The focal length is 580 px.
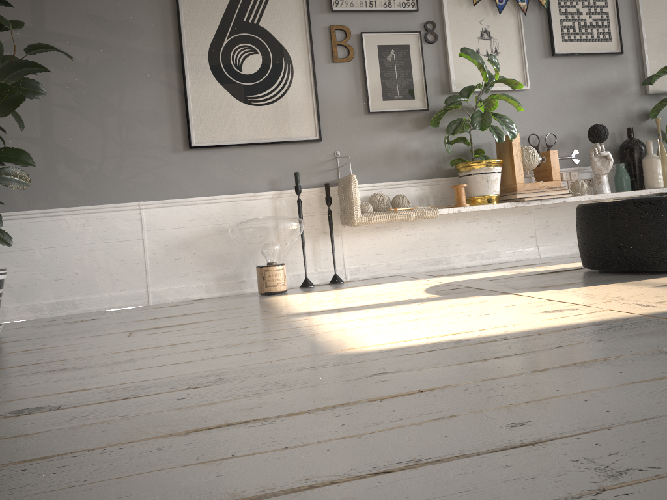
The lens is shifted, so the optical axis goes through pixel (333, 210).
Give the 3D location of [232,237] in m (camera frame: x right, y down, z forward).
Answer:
(-0.55, 0.15, 3.18)

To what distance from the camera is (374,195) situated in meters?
3.59

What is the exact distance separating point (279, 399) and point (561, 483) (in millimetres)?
602

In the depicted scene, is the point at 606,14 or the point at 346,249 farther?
the point at 606,14

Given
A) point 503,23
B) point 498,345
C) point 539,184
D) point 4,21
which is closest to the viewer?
point 498,345

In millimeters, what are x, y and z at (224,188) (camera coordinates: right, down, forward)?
(-658, -134, 3475)

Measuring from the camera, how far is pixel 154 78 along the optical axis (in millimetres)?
3413

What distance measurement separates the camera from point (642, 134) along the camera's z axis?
4212 millimetres

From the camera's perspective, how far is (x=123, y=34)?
11.1 ft

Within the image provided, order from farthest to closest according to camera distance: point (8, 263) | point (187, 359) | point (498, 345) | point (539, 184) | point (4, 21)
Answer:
point (539, 184)
point (8, 263)
point (4, 21)
point (187, 359)
point (498, 345)

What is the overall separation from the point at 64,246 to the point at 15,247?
0.25 metres

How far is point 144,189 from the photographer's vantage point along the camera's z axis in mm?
3367

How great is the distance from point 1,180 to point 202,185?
108cm

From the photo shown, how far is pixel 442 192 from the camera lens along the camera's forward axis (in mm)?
3809

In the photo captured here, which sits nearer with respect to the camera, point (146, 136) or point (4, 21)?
point (4, 21)

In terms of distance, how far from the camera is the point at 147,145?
338 centimetres

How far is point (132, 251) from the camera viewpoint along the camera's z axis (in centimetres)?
333

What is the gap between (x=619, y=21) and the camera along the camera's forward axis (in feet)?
13.7

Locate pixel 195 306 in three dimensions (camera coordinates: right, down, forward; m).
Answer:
(-0.72, 0.50, 2.99)

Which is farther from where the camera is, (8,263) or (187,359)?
(8,263)

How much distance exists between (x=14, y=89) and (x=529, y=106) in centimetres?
314

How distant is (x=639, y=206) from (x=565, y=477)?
2.12 meters

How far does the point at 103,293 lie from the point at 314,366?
2.25 metres
